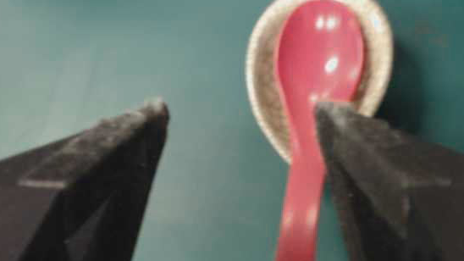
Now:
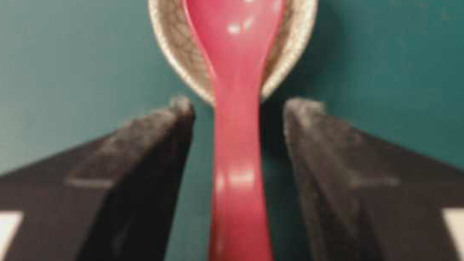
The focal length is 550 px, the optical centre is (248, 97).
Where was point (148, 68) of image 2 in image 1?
[248, 117]
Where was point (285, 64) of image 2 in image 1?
hidden
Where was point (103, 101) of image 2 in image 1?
[211, 145]
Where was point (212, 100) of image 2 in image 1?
[290, 160]
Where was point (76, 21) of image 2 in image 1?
[194, 72]
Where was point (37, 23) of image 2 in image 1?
[164, 73]
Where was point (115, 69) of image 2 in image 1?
[221, 117]
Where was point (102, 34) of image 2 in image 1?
[213, 84]
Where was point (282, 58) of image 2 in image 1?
hidden
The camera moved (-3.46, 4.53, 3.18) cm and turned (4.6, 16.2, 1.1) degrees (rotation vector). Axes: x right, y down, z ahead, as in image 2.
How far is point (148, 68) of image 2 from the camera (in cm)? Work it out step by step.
Same point in image 1: (248, 117)
Lens distortion: small
With the camera's turn undone = (248, 117) rotated by (-4.6, -16.2, -1.1) degrees = (88, 165)
Disparity in y = 165 - 68 = 97 px
Pixels from centre = 165 - 97 = 68 px
Depth = (focal length · move down - pixels from centre · move ahead) / disparity = (550 · 4.53 - 68 · 3.18) / 97 = (2491.5 - 216.24) / 97 = 2275.26 / 97 = 23.5 cm
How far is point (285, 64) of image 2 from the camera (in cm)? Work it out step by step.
Same point in image 1: hidden, so can't triangulate
Depth by eye ≈ 20.4 cm
